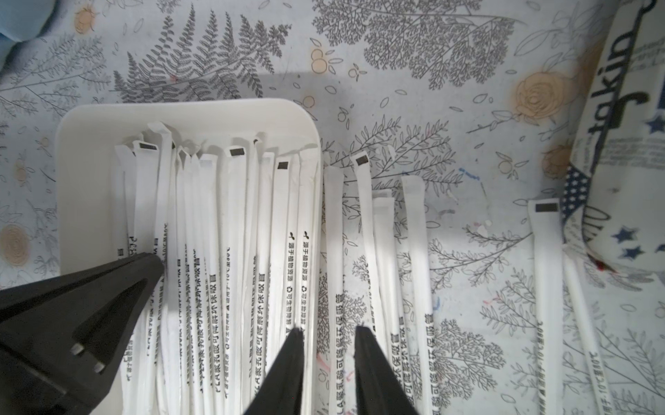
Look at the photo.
In the left-right direction, how far is the loose straw near (x=335, y=251) from the fingers? I need it in metres.
It's 0.003 m to the right.
Still short of the loose straw near (x=335, y=251) after the jaws advance 0.1 m straight ahead? Reply YES or NO.
NO
